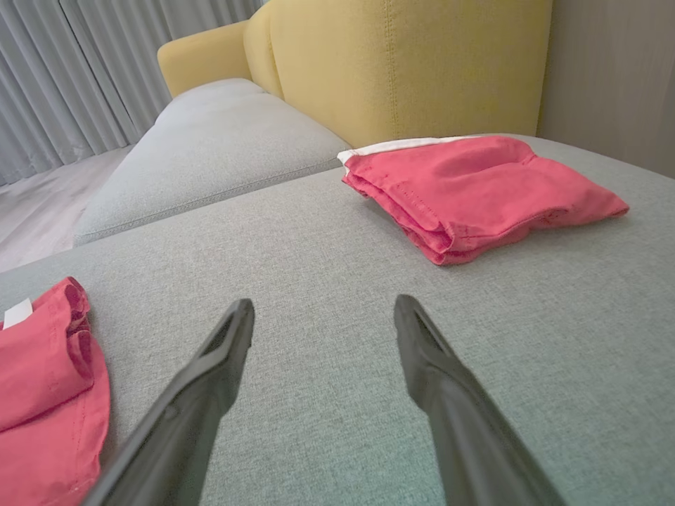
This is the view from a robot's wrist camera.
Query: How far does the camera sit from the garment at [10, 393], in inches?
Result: The garment at [10, 393] sits 6.9 in from the camera.
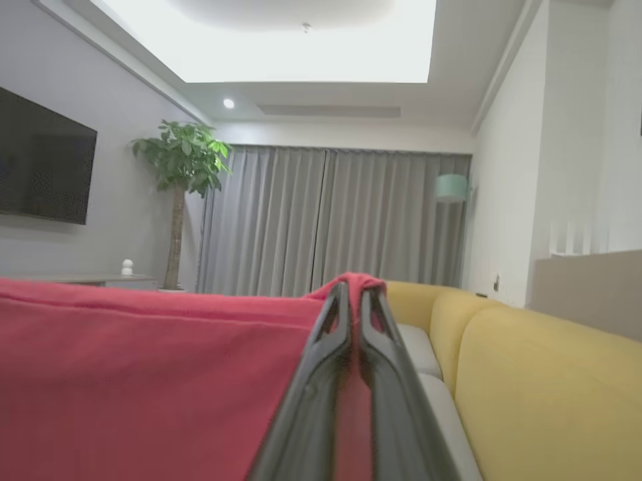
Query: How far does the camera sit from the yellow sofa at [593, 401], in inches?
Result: The yellow sofa at [593, 401] sits 15.4 in from the camera.
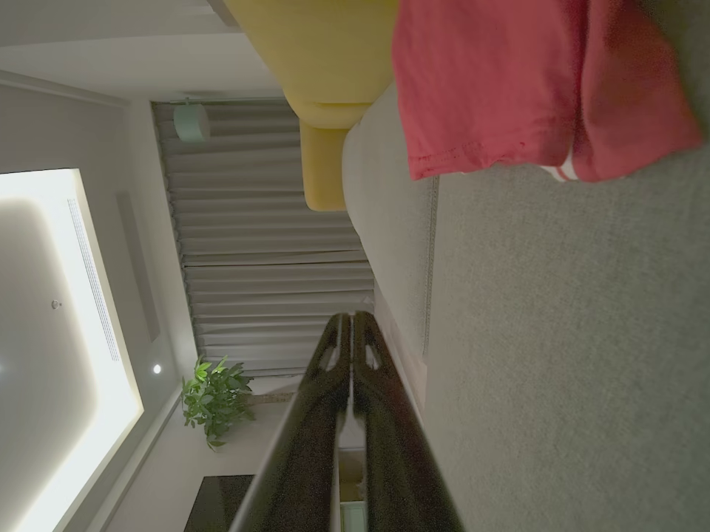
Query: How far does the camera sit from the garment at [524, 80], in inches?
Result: The garment at [524, 80] sits 5.9 in from the camera.
